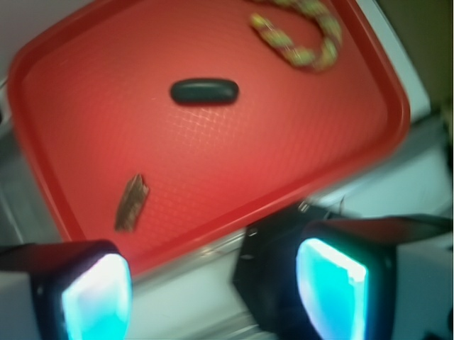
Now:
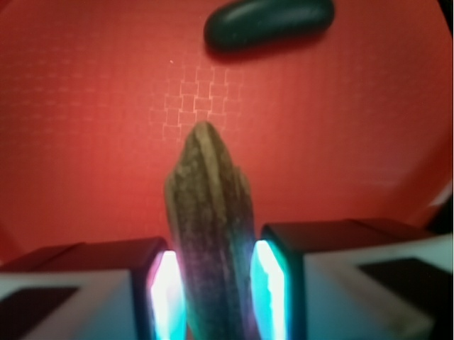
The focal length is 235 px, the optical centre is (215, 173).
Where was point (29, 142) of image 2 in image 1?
[79, 116]
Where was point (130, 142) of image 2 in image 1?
[129, 129]
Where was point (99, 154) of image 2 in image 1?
[113, 131]
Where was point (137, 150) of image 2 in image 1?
[131, 135]
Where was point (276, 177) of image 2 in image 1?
[196, 168]
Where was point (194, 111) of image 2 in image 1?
[164, 123]
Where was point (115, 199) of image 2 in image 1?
[114, 156]
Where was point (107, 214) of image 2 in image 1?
[108, 163]
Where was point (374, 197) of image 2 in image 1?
[247, 194]
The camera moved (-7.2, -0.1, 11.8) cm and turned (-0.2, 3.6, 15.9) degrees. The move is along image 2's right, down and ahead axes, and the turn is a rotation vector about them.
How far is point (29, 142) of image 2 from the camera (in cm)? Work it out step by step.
In image 1: (79, 116)
Lens distortion: too large to triangulate
Estimated depth ≈ 13.3 cm
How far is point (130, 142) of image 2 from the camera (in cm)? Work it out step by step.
In image 1: (129, 129)
Lens distortion: small
With the camera's turn undone = (129, 129) rotated by (0.2, -3.6, -15.9) degrees = (103, 155)
Parallax in x = 103 - 130 = -27 px
Pixels from centre = 103 - 215 = -112 px
Depth = (focal length * move right - pixels from centre * move ahead) / parallax = (235 * (-7.2) - (-112) * 11.8) / (-27) = (-1692 - (-1321.6)) / (-27) = -370.4 / (-27) = 13.7 cm
